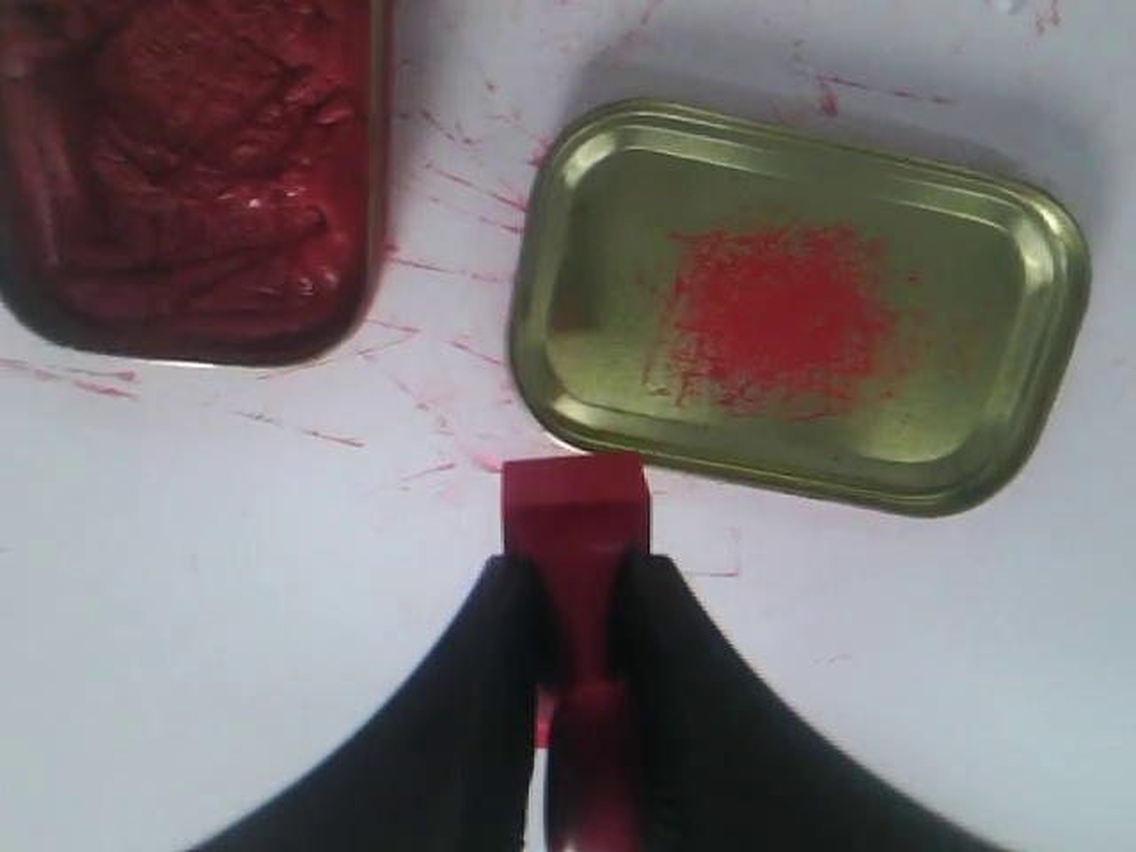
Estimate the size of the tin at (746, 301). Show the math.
Real size ≈ 13.9 cm
Edge pixels: (523, 253), (1061, 369)
Size in pixels = √((1061 − 523)² + (369 − 253)²) = 550 px
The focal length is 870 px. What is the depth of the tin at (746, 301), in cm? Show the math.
Distance from the camera = focal length × real size ÷ size in pixels = 870 × 13.9 ÷ 550 = 22.0 cm
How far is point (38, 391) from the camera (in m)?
0.22
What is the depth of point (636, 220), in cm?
21.1
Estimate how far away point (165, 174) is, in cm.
19.7
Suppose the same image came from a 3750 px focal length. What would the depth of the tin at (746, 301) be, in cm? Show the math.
Distance from the camera = focal length × real size ÷ size in pixels = 3750 × 13.9 ÷ 550 = 94.8 cm
